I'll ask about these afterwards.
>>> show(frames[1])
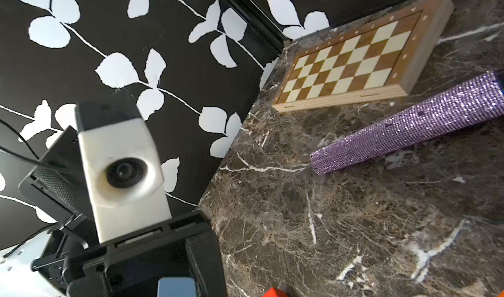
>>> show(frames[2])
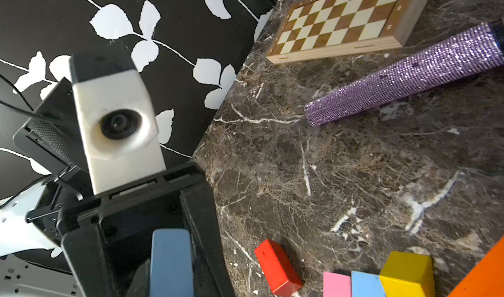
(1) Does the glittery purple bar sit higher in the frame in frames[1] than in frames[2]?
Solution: no
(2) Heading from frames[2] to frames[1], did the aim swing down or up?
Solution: up
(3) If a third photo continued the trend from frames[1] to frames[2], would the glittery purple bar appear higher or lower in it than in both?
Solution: higher
